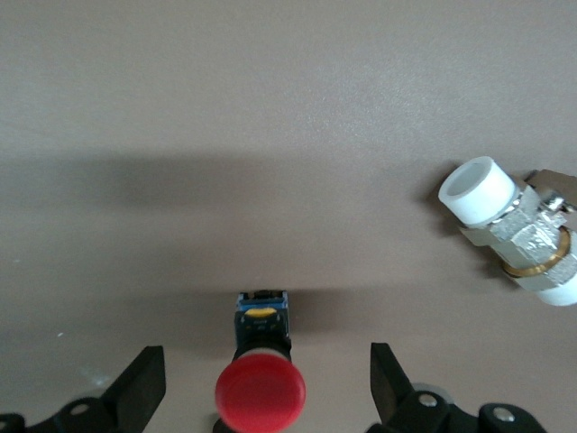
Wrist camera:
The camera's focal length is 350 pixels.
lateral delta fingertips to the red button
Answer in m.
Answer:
0.002 left
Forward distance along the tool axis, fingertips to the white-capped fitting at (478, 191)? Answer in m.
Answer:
0.032
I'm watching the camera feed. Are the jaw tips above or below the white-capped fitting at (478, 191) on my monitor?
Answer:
below
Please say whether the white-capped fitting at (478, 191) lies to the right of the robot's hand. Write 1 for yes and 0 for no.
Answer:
1
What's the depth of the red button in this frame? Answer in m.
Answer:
0.150
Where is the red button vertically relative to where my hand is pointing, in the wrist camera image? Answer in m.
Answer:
0.010 down
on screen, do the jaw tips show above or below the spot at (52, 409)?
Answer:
above
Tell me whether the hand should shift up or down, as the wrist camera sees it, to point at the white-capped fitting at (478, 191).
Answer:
up
